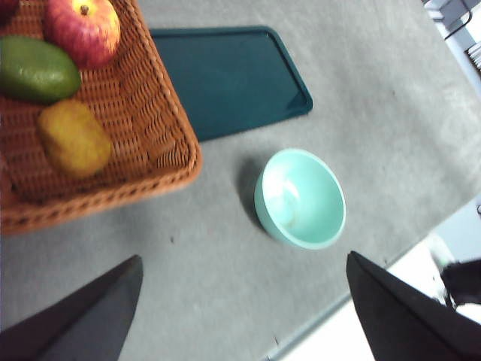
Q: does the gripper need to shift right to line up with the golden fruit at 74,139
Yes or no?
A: No
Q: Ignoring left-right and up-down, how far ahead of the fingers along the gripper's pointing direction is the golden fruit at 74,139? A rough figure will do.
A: Close to 18 cm.
